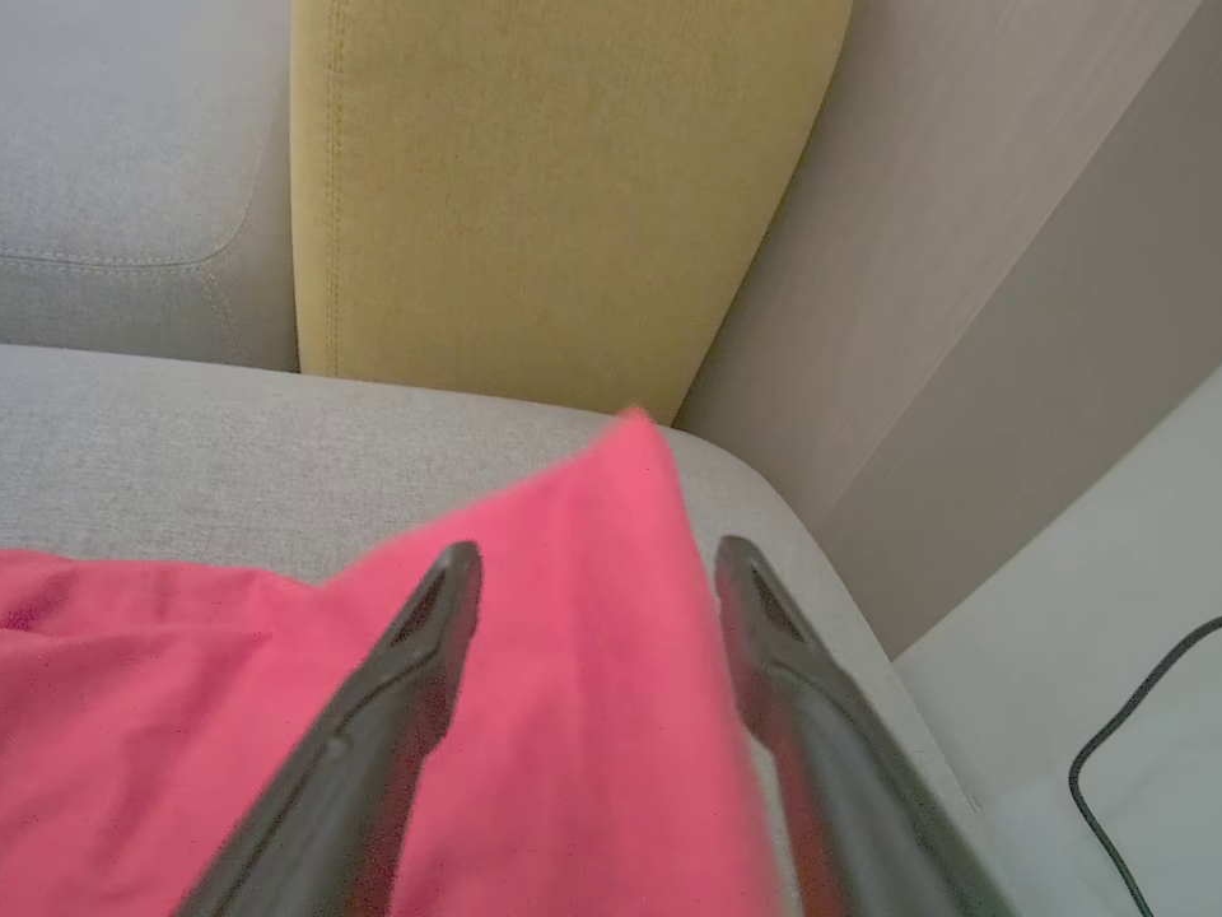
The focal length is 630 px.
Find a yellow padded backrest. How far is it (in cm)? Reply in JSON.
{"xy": [545, 142], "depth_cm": 34.0}
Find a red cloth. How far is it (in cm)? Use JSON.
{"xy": [64, 721], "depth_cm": 13.7}
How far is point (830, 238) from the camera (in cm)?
40.5
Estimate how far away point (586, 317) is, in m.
0.429
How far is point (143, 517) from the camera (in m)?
0.216
